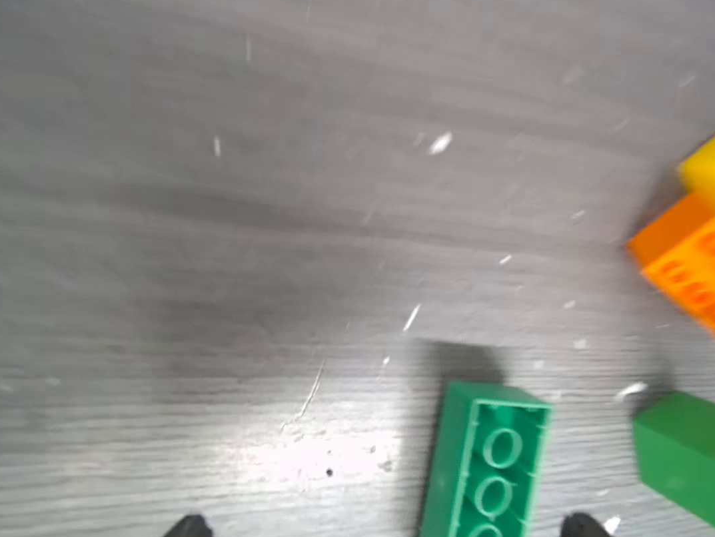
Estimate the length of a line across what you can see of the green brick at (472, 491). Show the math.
Real size ≈ 3.6 cm
Endpoints: (429, 483), (532, 502)
Size in pixels = √((532 - 429)² + (502 - 483)²) = 105 px
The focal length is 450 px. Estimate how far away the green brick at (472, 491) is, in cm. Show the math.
Distance from the camera = focal length · real size / size in pixels = 450 · 3.6 / 105 = 15.4 cm
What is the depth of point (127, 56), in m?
0.12
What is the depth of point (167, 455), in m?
0.13
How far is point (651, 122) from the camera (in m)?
0.18
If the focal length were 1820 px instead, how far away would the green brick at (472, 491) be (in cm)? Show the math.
Distance from the camera = focal length · real size / size in pixels = 1820 · 3.6 / 105 = 62.4 cm
